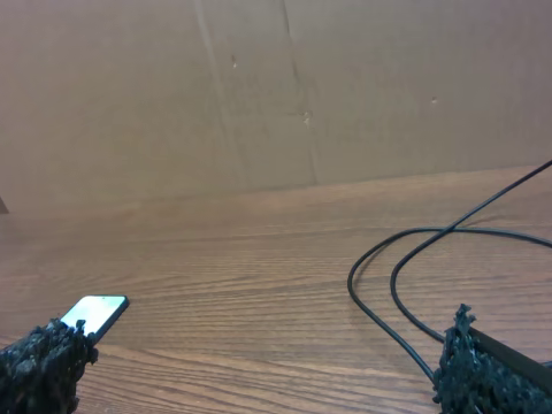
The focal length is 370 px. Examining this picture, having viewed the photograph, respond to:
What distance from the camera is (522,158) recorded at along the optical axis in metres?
0.544

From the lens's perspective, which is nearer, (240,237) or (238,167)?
(240,237)

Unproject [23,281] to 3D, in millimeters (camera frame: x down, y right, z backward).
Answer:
(117, -399, -575)

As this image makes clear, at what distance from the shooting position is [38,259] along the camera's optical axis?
25.19 inches

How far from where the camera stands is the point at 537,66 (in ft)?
1.610

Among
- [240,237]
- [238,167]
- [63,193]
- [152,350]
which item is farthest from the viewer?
[63,193]

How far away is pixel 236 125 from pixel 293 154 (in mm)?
112

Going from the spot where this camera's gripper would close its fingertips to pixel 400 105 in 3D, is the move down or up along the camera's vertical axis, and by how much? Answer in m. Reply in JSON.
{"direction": "up", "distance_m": 0.186}

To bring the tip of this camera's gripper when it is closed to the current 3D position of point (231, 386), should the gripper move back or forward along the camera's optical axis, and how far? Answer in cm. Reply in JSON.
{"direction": "forward", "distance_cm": 21.8}

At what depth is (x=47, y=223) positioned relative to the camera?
801 millimetres

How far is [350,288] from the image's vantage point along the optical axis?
38.1cm

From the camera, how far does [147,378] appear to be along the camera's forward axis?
13.42 inches

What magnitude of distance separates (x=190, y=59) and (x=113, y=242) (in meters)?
0.337

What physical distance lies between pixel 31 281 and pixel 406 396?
1.841 ft

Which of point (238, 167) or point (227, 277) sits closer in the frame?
point (227, 277)

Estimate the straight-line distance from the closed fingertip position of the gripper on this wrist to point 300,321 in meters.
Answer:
0.281

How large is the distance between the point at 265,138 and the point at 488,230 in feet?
1.210

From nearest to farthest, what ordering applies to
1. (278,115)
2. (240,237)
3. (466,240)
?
(466,240) → (240,237) → (278,115)

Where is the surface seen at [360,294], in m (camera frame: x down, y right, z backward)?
(0.089, 0.085, -0.379)

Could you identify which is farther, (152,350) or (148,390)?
(152,350)

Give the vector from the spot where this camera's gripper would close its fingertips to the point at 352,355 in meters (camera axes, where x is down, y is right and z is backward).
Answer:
(0.090, 0.067, -0.219)

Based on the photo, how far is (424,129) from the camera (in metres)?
0.564

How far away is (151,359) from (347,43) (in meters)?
0.484

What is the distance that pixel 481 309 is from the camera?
0.327m

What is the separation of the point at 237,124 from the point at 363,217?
279 millimetres

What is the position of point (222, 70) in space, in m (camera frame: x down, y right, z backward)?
(-0.225, -0.089, -0.613)

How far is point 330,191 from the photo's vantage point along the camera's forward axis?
0.617 m
